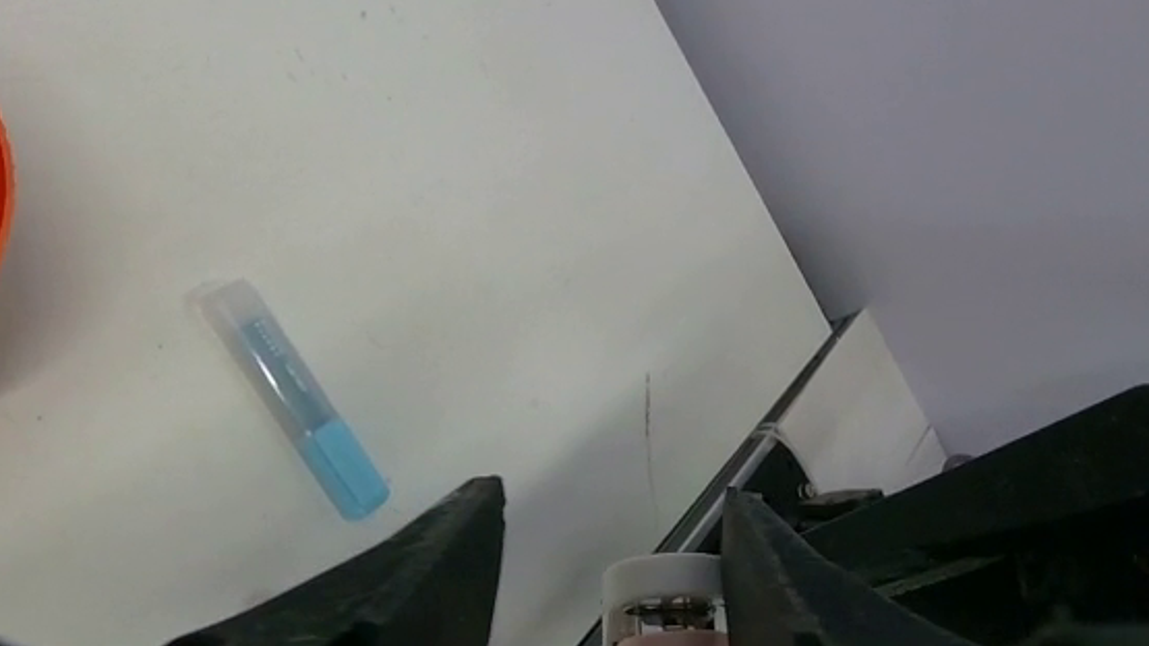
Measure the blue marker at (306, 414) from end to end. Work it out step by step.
Physical span ≈ 11.6 cm
Edge pixels: (219, 287), (371, 509)
Span in the image = √((371 - 219)² + (509 - 287)²) = 269 px
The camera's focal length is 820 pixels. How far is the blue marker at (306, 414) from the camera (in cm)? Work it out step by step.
Distance from the camera = focal length · physical span / span in the image = 820 · 11.6 / 269 = 35.4 cm
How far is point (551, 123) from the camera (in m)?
0.515
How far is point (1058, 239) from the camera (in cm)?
59.8
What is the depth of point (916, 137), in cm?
61.2
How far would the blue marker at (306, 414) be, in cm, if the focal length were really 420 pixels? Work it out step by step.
Distance from the camera = focal length · physical span / span in the image = 420 · 11.6 / 269 = 18.1 cm
